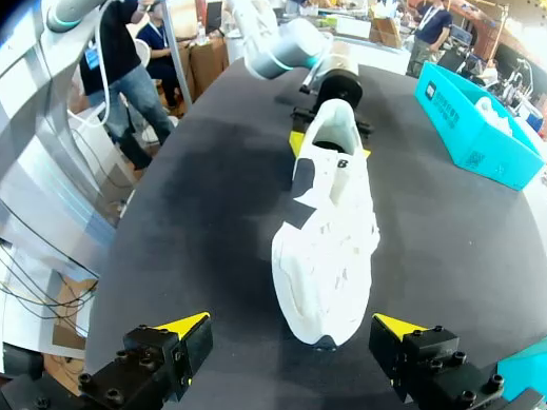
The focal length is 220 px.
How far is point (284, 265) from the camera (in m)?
0.22
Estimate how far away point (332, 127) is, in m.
0.28
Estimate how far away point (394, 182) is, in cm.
34.4
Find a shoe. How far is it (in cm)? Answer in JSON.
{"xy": [326, 240], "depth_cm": 20.0}
